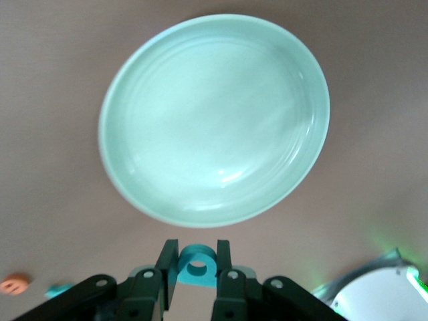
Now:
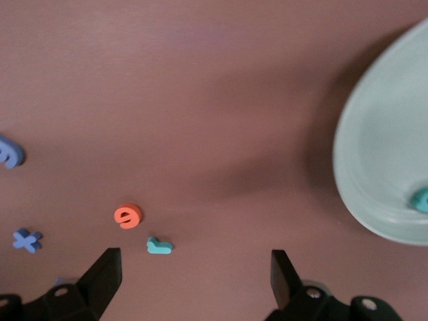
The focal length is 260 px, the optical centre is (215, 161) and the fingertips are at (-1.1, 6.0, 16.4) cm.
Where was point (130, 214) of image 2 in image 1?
[15, 282]
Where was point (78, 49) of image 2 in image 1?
out of view
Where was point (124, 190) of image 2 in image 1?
[3, 268]
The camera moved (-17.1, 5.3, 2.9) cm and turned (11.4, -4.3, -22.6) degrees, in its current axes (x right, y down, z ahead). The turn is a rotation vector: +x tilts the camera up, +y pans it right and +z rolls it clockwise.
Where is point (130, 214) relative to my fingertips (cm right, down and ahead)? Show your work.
Match in image 1: (15, 282)
Lens distortion: small
Corrected for the turn = (15, 282) rotated by (-11.4, 4.3, 22.6) degrees = (-12, 251)
Shift in x = -12 - 130 = -142 px
Pixels from centre = -12 - 215 = -227 px
Depth = (focal length * move right - pixels from centre * move ahead) / shift = (260 * (-17.1) - (-227) * 2.9) / (-142) = (-4446 - (-658.3)) / (-142) = -3787.7 / (-142) = 26.7 cm
Right of the camera = (x - centre x) * depth / focal length = (130 - 215) * 26.7 / 260 = -8.7 cm
Down from the camera = (y - centre y) * depth / focal length = (214 - 161) * 26.7 / 260 = 5.4 cm
Offset = (right, down, depth) - fingertips = (-8.7, 5.4, 26.7) - (-1.1, 6.0, 16.4) = (-7.6, -0.6, 10.3) cm
Is that point where the fingertips would close? no
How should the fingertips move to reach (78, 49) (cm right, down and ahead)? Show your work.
Match in image 1: out of view, so can't triangulate
Estimated depth: about 20.6 cm
Right of the camera: about -11.0 cm
Down from the camera: about -9.0 cm
Offset = (right, down, depth) - fingertips = (-11.0, -9.0, 20.6) - (-1.1, 6.0, 16.4) = (-9.9, -15.0, 4.2) cm
Is that point where the fingertips would close? no
